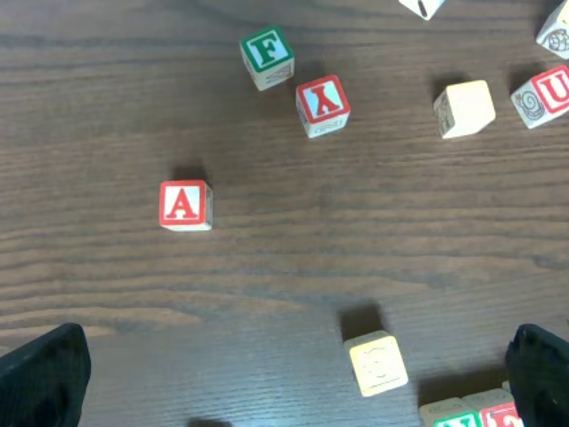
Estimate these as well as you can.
(1) Splitting the picture with one vertical line so the yellow-faced cube at (374, 348) and the green-lettered cube at (267, 50) land on different sides, which side gets the green-lettered cube at (267, 50): left or right?
Solution: Left
(2) If a robot sorting these two by position mixed up its rule and ordered them right-to-left instead of left-to-right, which comes first, the yellow-faced cube at (374, 348) or the green-lettered cube at (267, 50)?
Solution: The yellow-faced cube
